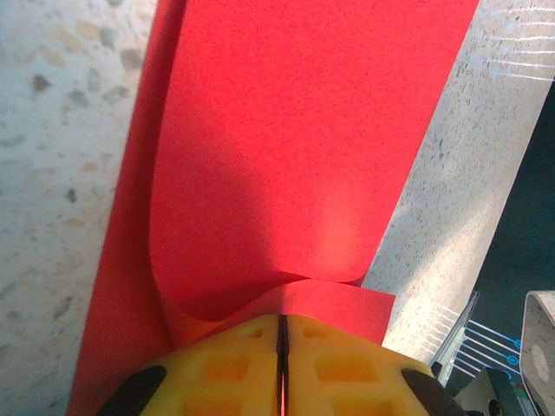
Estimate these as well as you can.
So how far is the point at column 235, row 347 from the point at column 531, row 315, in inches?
3.7 in
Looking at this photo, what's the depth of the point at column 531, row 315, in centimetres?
10.4 cm
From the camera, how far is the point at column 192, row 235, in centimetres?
6.5 cm
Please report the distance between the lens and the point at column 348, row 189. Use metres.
0.101 m
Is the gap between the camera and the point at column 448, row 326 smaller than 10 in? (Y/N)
N
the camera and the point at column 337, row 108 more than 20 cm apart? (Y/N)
N
